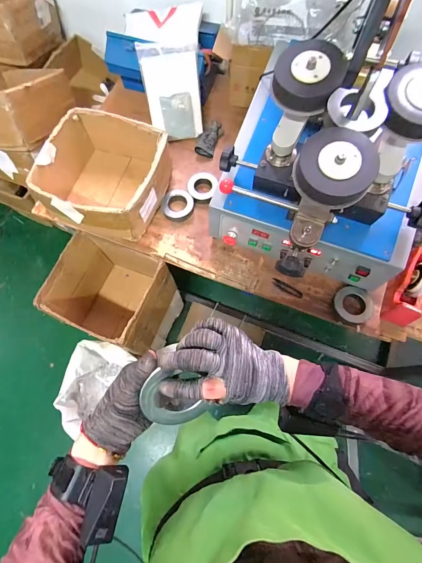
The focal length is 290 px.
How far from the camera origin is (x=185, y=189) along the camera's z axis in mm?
1006

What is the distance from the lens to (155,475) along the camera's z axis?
51.0 cm

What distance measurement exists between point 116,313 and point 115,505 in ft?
2.99

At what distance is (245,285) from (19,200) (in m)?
1.23

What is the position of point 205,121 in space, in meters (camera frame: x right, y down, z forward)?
(-0.026, -0.585, 1.063)

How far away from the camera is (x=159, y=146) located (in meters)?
0.85

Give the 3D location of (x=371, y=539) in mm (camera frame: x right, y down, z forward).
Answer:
(119, 192, 222)

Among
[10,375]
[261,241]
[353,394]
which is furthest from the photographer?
[10,375]

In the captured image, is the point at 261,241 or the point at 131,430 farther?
the point at 261,241

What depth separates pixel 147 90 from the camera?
3.150ft

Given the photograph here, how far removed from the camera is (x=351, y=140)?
1.693 feet

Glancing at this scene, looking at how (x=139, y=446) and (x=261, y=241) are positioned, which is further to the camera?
(x=139, y=446)

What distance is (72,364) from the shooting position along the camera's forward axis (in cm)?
104.7

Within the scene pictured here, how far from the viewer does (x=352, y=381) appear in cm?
34.8

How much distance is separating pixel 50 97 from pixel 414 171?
1142 mm

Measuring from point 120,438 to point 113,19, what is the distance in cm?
154.4

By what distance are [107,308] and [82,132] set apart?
0.63 meters

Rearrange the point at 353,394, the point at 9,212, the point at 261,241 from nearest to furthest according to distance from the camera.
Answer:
the point at 353,394, the point at 261,241, the point at 9,212

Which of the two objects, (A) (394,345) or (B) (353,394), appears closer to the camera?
(B) (353,394)

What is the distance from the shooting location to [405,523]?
1181mm

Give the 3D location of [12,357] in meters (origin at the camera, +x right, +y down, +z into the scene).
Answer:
(-1.027, 0.392, 1.453)

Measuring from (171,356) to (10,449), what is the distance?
1.54 m

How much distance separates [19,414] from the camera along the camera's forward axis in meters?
1.38
